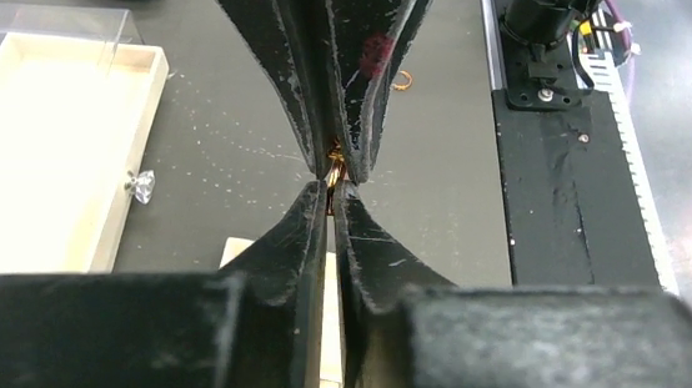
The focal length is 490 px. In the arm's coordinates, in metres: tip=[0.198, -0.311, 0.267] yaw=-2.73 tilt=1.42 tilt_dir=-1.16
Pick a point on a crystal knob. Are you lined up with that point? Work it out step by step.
Crystal knob: at (140, 185)
Where the gripper would land if lowered straight down: (329, 193)
Offset right in the image ~ -0.142 m
Offset up in the image ~ 0.090 m
Image right, in the arm's axes = (cos(yaw), sin(yaw)) = (cos(-2.73), sin(-2.73)) = (-0.916, -0.400)
Image up, in the arm's axes = (-sin(yaw), cos(yaw)) = (0.400, -0.916)
Move = offset right * image right + offset up * image up = -0.142 * (-0.916, -0.400) + 0.090 * (0.400, -0.916) = (0.166, -0.026) m
Target = tip + move = (0.198, -0.311) + (0.166, -0.026) = (0.364, -0.337) m
Length of the move = sqrt(0.166**2 + (-0.026)**2) = 0.168 m
Lined up (within 0.02 m)? 0.168 >= 0.02, so no
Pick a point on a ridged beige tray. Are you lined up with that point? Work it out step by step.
Ridged beige tray: at (24, 192)
Where the gripper would land if lowered straight down: (329, 193)
Offset right in the image ~ -0.236 m
Offset up in the image ~ 0.088 m
Image right, in the arm's axes = (cos(yaw), sin(yaw)) = (cos(-2.73), sin(-2.73)) = (-0.916, -0.400)
Image up, in the arm's axes = (-sin(yaw), cos(yaw)) = (0.400, -0.916)
Move = offset right * image right + offset up * image up = -0.236 * (-0.916, -0.400) + 0.088 * (0.400, -0.916) = (0.251, 0.014) m
Target = tip + move = (0.198, -0.311) + (0.251, 0.014) = (0.449, -0.297) m
Length of the move = sqrt(0.251**2 + 0.014**2) = 0.251 m
Lined up (within 0.02 m)? 0.251 >= 0.02, so no
